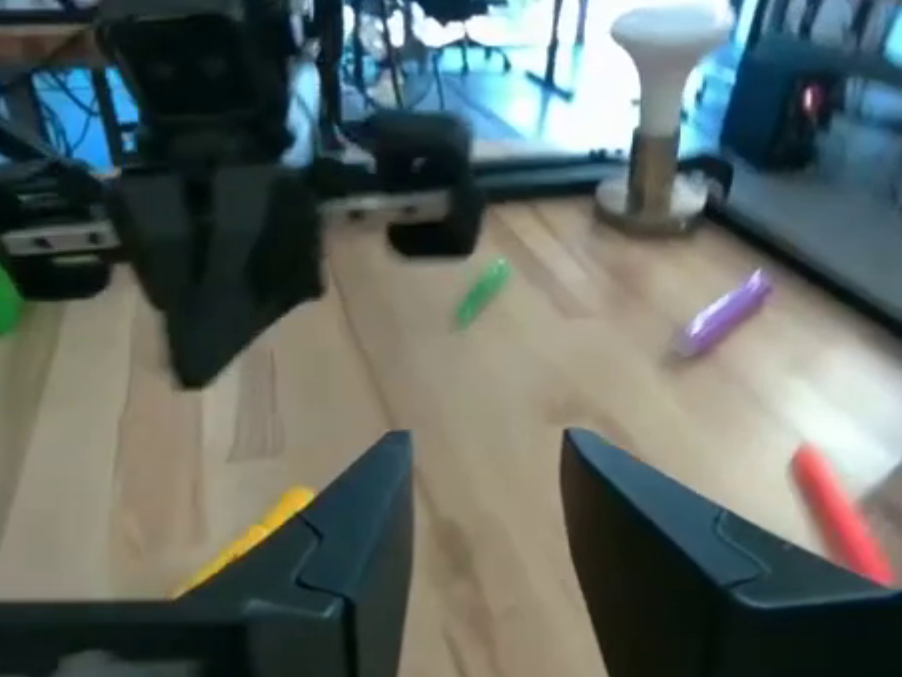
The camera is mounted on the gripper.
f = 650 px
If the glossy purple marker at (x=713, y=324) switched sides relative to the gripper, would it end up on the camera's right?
no
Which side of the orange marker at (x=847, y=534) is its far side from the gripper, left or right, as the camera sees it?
right
